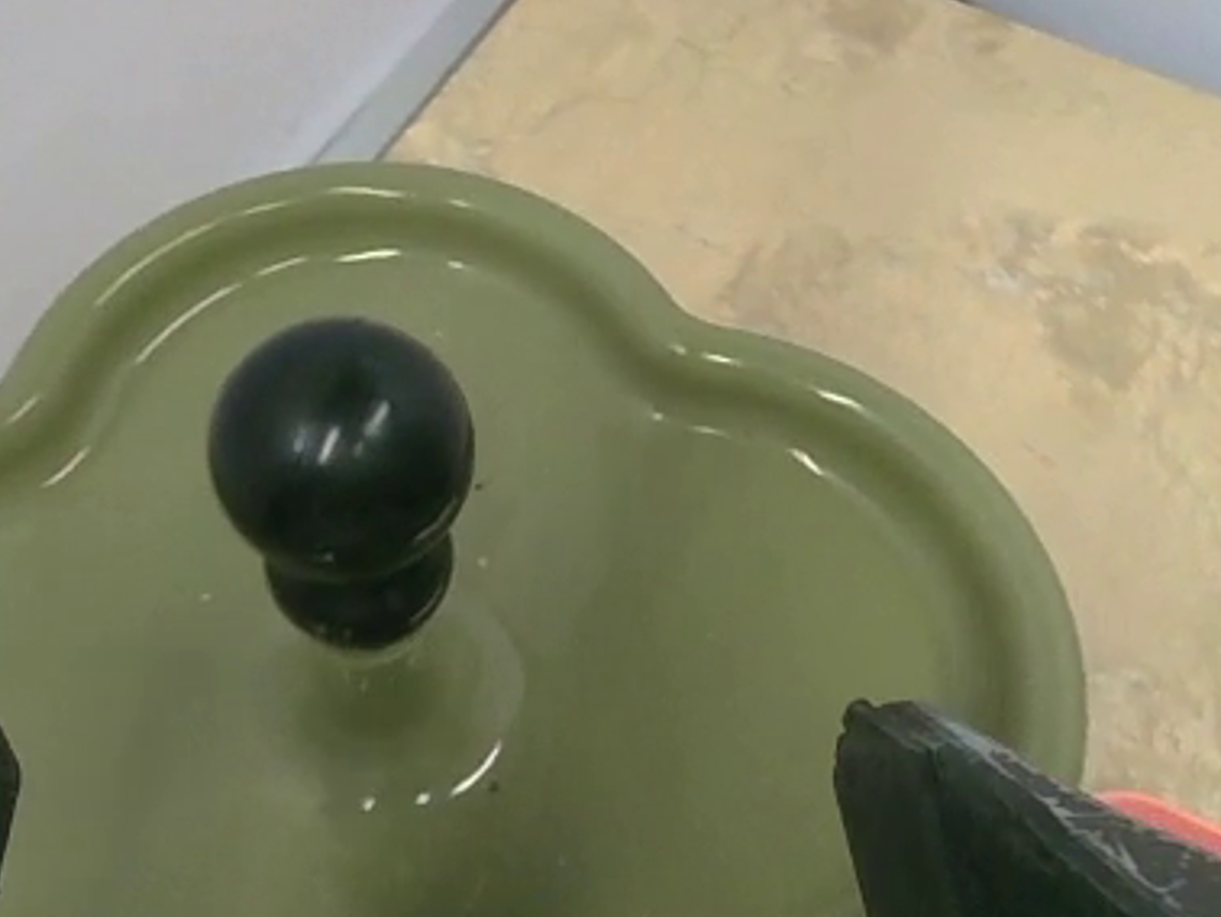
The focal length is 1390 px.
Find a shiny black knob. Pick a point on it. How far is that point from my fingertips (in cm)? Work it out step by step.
Where the fingertips would meet: pixel (448, 739), depth ≈ 14.8 cm
Shiny black knob: pixel (344, 418), depth ≈ 14.7 cm
Forward = object depth - fingertip depth = 14.7 - 14.8 = -0.1 cm
Right of the fingertips ≈ -1.1 cm
Down from the fingertips ≈ -3.4 cm
Straight-line distance = √(forward² + right² + down²) = √((-0.1)² + (-1.1)² + (-3.4)²) = 3.6 cm
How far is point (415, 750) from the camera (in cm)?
20.2
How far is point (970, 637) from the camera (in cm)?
21.1
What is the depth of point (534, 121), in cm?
60.9
